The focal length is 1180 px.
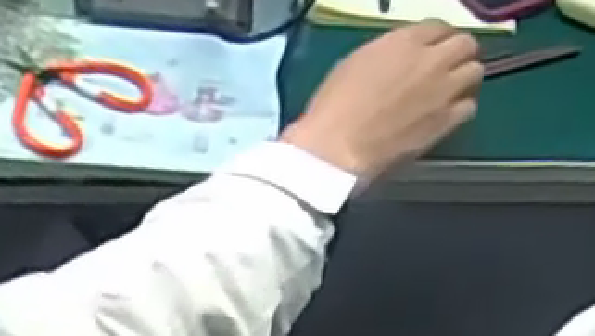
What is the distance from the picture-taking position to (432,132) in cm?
78.4

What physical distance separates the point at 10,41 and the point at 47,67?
4.3 cm

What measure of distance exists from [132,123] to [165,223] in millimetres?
228

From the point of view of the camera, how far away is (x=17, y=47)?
91.2 centimetres

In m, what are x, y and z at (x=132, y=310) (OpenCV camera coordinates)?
(-0.078, 0.068, 0.576)

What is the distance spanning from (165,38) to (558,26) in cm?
31.8

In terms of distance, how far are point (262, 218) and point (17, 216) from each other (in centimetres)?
30.7

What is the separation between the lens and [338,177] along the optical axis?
70.1 cm

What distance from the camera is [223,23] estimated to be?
36.37 inches

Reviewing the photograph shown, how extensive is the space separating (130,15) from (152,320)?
0.41m

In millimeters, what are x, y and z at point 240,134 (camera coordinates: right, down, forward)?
(-41, -24, 859)

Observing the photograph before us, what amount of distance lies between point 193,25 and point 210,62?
4.1 cm

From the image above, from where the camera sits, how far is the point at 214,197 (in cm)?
65.6

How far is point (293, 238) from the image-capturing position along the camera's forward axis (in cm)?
65.2

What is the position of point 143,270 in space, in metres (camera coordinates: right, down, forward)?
(-0.075, 0.050, 0.593)

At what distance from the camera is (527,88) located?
2.981 ft

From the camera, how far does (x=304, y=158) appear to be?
70.1cm

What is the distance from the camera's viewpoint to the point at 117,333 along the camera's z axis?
1.861ft
